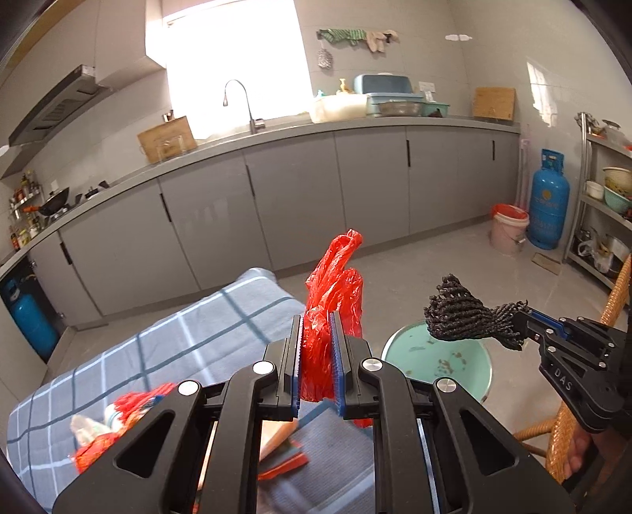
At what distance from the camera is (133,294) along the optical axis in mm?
1145

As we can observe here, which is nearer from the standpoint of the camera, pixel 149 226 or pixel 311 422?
pixel 311 422

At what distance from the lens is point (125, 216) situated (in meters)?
0.95

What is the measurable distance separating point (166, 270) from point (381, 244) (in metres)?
1.22

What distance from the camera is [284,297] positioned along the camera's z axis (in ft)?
1.46

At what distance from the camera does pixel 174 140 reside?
1195 millimetres

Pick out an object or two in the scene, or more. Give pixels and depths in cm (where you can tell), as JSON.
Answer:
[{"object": "black net", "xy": [458, 316]}, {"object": "pale bucket", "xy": [510, 227], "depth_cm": 106.5}, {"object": "red plastic bag", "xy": [334, 285], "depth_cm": 14.5}, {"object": "blue gas cylinder", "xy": [547, 200]}, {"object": "metal shelf rack", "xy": [606, 208]}]

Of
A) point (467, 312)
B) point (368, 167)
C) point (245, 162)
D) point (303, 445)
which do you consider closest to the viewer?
point (467, 312)

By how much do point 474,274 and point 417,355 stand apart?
88.6 centimetres

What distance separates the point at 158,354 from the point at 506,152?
2.22 metres

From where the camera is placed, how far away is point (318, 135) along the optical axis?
1.02m

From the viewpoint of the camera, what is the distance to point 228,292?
47.3cm

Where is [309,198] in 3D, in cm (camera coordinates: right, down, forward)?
(-1.9, -29.6, 116.2)

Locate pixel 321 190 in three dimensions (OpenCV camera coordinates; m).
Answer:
(0.042, -0.336, 1.155)

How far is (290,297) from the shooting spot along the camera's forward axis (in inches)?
17.64

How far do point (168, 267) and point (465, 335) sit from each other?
1320 mm

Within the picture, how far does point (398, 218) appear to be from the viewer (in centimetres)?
133.4

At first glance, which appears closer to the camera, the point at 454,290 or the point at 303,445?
the point at 454,290
